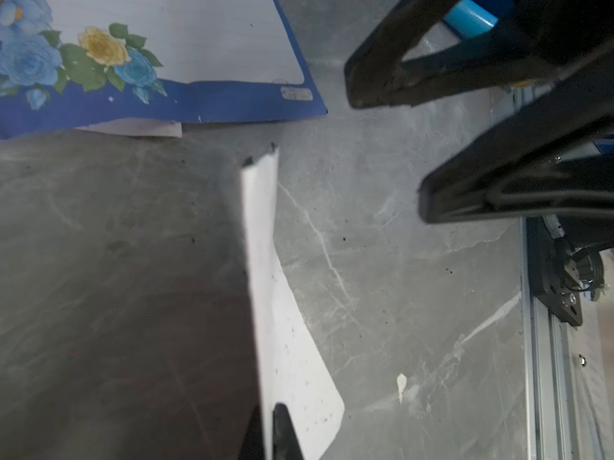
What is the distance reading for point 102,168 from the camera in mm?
118

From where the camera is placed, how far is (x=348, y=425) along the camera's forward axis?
0.149 meters

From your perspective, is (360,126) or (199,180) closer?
(199,180)

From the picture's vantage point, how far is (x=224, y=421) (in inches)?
4.60

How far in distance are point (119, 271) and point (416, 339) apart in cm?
16.3

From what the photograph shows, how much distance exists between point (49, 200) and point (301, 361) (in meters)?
0.110

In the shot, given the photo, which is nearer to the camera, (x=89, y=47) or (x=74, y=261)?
(x=74, y=261)

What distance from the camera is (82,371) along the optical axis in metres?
0.095

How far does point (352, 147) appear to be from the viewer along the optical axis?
21.6cm

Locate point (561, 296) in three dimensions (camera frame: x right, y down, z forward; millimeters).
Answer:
(226, 57, 313)

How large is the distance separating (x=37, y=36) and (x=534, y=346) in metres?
0.365

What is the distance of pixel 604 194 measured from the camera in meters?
0.091

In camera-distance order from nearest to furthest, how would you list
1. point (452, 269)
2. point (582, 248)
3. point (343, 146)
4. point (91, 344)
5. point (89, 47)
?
point (91, 344) < point (89, 47) < point (343, 146) < point (452, 269) < point (582, 248)

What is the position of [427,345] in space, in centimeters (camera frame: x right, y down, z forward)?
(7.1, 6.5, 20.0)

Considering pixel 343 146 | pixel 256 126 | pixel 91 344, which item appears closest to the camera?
pixel 91 344

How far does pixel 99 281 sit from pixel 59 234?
20 mm

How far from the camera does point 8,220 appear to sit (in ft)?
0.312

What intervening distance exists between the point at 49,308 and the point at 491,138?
13.2cm

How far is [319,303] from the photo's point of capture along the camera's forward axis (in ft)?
0.528

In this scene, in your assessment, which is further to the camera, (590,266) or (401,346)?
(590,266)

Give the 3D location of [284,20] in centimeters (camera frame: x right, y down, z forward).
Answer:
(-1.6, -12.9, 21.5)

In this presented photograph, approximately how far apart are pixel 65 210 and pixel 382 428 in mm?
167

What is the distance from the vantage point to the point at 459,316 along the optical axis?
229mm
